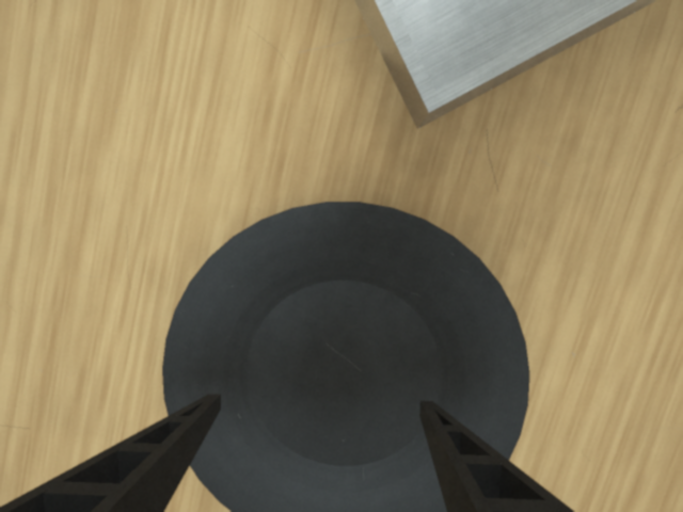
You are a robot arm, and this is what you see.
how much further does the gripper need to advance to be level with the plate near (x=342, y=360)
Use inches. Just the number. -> 1.4
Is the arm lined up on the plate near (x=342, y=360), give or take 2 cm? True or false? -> True.
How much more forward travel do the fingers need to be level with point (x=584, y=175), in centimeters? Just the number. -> 3.9
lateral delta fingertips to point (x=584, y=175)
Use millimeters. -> 122 right
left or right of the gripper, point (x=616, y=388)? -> right
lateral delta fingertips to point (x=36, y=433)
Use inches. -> 6.2 left
